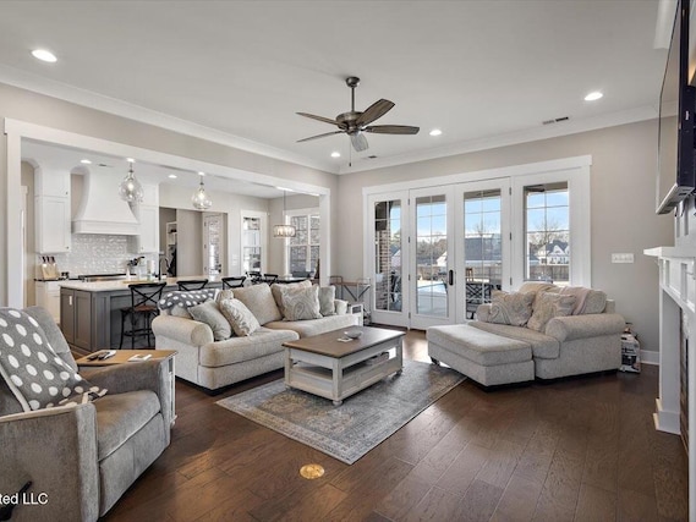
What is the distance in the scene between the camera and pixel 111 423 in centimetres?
186

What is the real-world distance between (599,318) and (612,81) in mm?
2346

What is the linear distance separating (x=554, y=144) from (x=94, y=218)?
7.75m

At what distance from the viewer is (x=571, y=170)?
4.95m

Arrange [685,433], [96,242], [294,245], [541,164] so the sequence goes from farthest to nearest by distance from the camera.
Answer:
[294,245] → [96,242] → [541,164] → [685,433]

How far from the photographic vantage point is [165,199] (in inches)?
323

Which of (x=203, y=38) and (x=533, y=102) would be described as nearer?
(x=203, y=38)

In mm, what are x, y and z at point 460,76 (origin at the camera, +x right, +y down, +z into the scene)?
(1060, -1754, 3600)

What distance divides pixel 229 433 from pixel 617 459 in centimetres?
255

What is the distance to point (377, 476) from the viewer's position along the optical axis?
219cm

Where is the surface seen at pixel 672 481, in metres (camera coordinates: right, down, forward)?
(1.82, 1.24, 2.19)

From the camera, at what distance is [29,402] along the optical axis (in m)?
1.74

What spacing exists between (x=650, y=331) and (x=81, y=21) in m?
6.30

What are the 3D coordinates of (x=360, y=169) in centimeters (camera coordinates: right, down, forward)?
(21, -167, 682)

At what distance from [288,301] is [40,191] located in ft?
16.9

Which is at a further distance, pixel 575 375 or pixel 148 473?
pixel 575 375

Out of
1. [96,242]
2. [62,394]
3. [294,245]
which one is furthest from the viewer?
[294,245]

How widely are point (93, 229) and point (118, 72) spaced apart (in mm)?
4546

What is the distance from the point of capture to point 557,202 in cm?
506

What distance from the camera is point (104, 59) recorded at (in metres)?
3.09

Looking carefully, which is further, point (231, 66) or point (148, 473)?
point (231, 66)

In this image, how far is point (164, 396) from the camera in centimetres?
238

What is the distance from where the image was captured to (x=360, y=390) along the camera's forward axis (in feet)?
11.1
